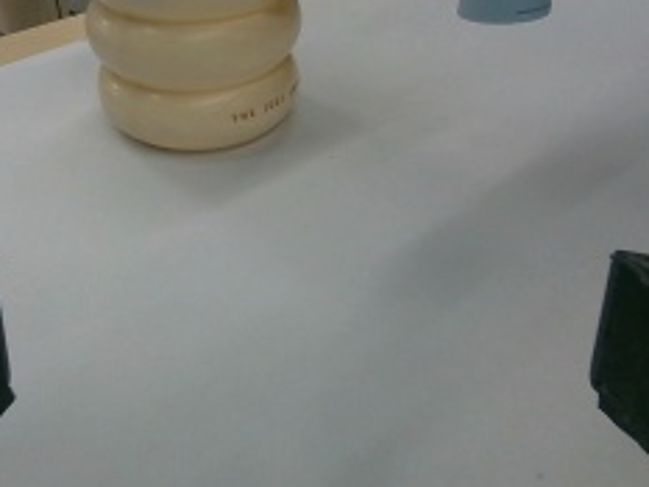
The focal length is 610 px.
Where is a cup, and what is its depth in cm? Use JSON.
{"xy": [193, 20], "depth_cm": 25.5}
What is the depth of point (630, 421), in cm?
8.5
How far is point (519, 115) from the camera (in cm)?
32.3
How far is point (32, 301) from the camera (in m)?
0.229
